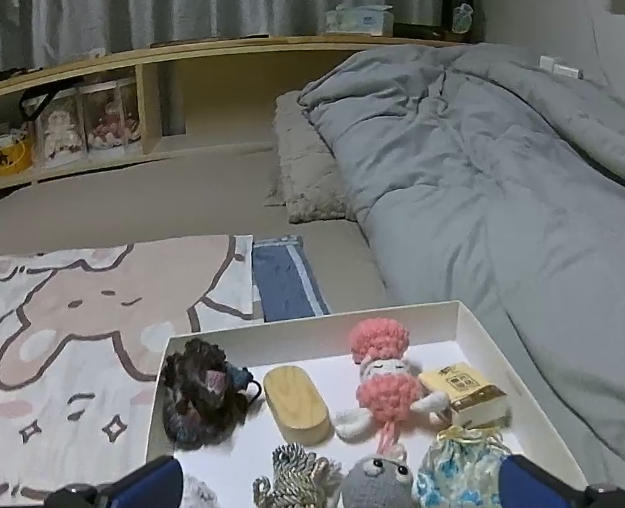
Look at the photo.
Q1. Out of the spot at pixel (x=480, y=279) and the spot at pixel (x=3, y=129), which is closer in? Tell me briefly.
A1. The closer one is the spot at pixel (x=480, y=279).

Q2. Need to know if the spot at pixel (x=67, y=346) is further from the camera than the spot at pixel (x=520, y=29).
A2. No.

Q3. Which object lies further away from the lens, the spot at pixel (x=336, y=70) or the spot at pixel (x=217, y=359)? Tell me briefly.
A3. the spot at pixel (x=336, y=70)

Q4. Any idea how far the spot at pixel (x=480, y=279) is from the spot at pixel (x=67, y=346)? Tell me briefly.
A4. ~19.8 inches

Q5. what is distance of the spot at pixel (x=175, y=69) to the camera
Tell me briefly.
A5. 56.7 inches, roughly.

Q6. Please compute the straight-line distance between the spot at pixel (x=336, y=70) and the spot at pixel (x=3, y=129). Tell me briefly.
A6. It comes to 43.7 inches.

